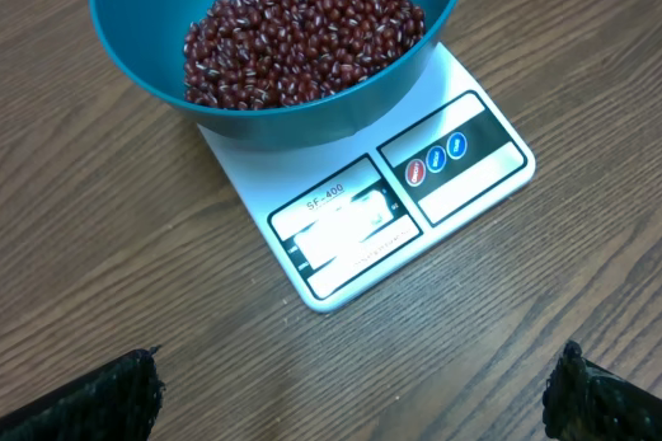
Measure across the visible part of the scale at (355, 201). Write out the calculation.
True size ≈ 15.1 cm
Edges: (257, 225), (478, 85)
Size in the image = √((478 − 257)² + (225 − 85)²) = 262 px
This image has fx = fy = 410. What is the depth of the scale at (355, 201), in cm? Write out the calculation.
Depth = focal length × true size ÷ size in the image = 410 × 15.1 ÷ 262 = 23.6 cm
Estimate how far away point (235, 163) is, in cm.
24.2
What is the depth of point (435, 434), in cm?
20.8
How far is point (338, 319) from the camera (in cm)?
22.9
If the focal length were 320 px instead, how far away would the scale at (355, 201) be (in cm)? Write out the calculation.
Depth = focal length × true size ÷ size in the image = 320 × 15.1 ÷ 262 = 18.4 cm
